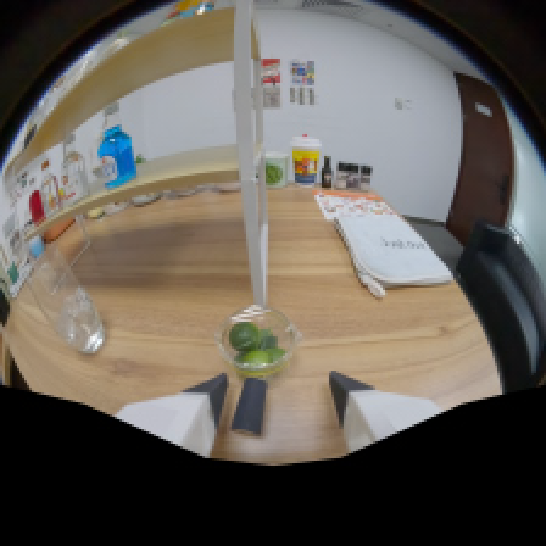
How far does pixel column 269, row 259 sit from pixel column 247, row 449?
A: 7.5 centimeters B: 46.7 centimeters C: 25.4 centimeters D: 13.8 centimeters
C

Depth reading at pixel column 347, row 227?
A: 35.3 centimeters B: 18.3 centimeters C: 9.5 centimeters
A

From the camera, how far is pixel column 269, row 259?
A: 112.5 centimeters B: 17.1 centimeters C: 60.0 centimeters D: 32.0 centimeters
D

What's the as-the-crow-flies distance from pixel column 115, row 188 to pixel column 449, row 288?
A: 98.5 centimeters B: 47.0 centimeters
B

